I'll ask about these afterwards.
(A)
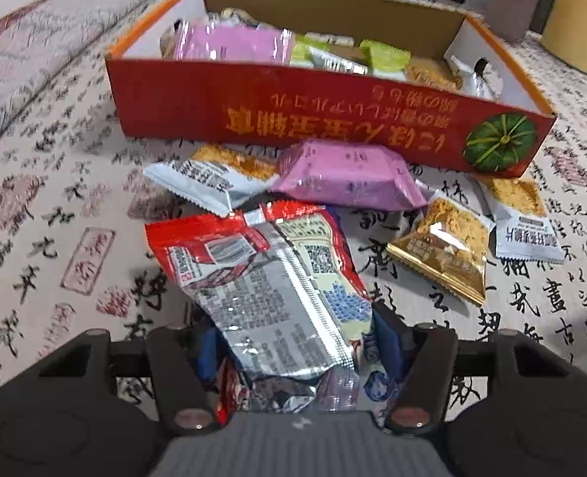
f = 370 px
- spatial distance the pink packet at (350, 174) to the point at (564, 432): 0.168 m.
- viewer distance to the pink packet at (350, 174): 0.197 m.
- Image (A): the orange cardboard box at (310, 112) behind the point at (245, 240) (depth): 0.070 m.
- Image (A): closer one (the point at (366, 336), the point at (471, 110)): The point at (366, 336).
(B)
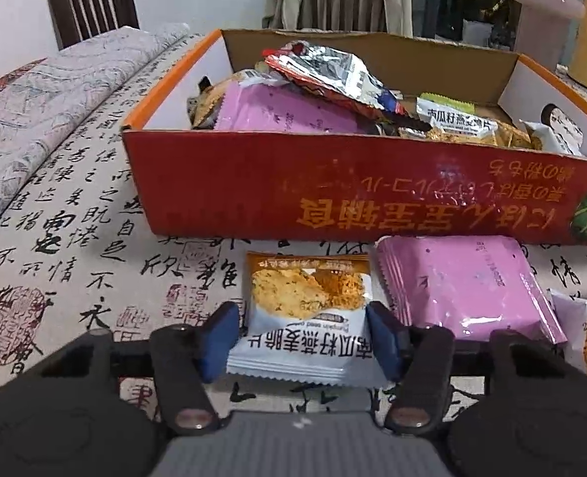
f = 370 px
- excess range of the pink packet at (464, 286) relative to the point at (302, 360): 0.022 m.
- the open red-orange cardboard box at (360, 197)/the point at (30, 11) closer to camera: The open red-orange cardboard box at (360, 197).
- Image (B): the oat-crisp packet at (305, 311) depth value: 0.143 m.
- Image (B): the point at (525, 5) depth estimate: 0.447 m.
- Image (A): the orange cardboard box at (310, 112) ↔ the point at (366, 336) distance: 0.156 m.
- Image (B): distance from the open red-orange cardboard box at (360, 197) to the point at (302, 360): 0.084 m.
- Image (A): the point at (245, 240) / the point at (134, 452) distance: 0.118 m.
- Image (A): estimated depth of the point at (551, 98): 0.390 m.
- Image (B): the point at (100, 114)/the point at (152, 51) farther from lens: The point at (152, 51).
